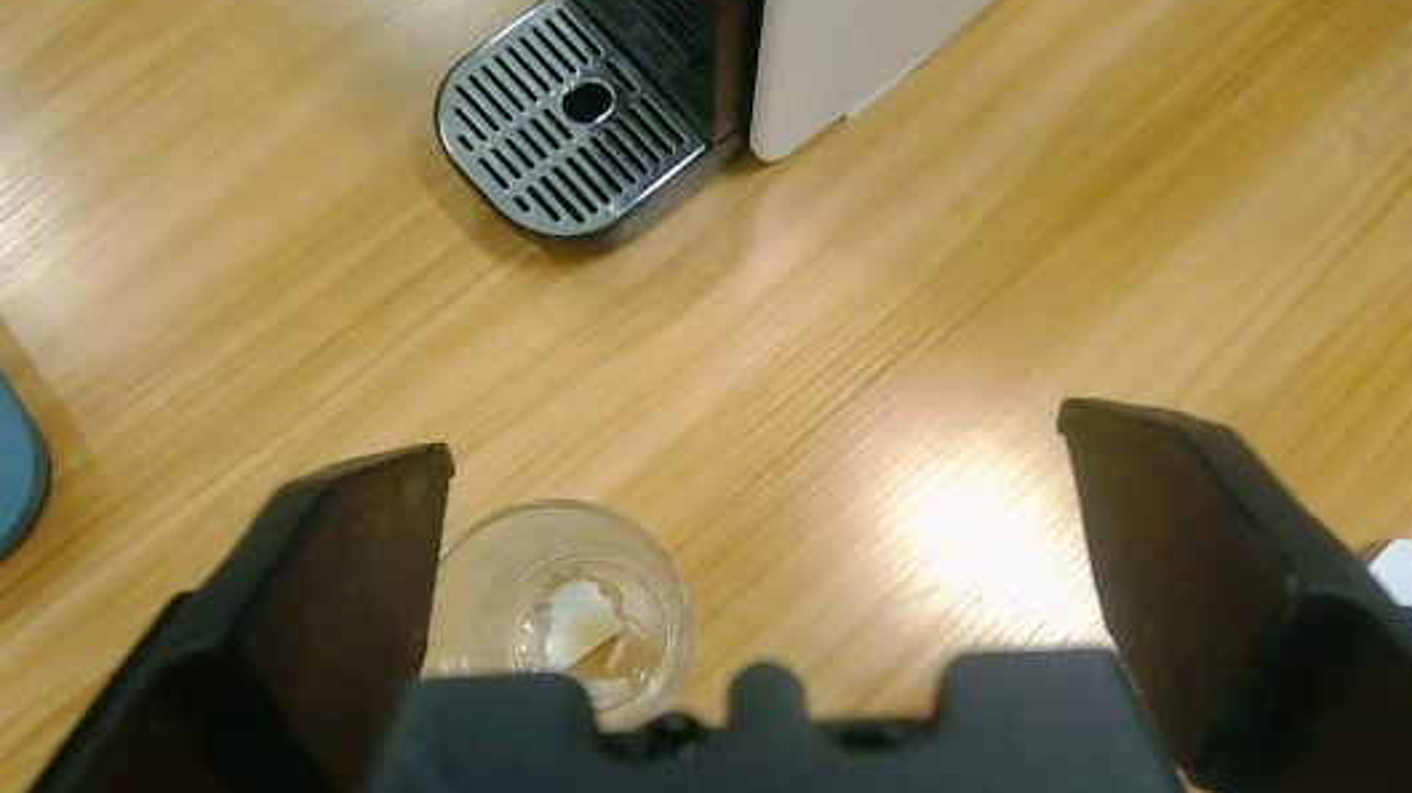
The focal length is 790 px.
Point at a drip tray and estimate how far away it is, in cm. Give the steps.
Location: (551, 118)
Opposite edges: (482, 46), (634, 210)
Span in pixels = sqrt((634 - 482)^2 + (210 - 46)^2) = 224 px
Physical span ≈ 8.3 cm
Distance = focal length * physical span / span in pixels = 790 * 8.3 / 224 = 29.3 cm
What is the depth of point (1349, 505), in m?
0.312
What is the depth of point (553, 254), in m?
0.304
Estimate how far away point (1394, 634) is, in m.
0.069
